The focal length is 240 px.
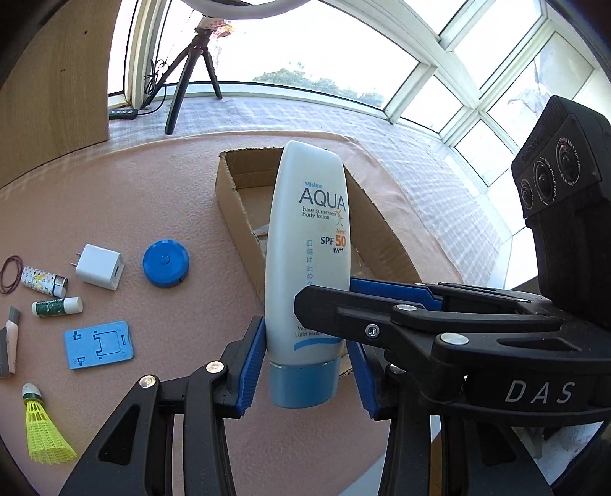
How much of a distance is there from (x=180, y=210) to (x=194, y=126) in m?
0.208

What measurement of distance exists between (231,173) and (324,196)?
0.649 ft

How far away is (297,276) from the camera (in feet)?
0.351

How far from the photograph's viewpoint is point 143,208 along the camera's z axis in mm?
226

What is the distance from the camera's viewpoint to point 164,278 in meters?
0.193

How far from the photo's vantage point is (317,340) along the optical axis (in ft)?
0.353

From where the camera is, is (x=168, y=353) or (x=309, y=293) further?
(x=168, y=353)

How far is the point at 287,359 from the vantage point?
105mm

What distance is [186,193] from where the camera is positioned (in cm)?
26.1

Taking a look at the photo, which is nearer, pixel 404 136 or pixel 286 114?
pixel 286 114

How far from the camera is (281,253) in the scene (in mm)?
106

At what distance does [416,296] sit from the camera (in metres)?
0.112

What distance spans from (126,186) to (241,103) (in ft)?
1.117

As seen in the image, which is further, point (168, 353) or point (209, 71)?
point (209, 71)

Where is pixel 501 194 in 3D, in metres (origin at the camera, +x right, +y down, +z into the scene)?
(1.228, -0.415, 1.058)

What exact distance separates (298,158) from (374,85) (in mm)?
832

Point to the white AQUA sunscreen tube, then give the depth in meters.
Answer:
(307, 267), 0.108 meters

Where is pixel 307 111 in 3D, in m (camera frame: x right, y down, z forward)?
(0.001, -0.392, 0.530)
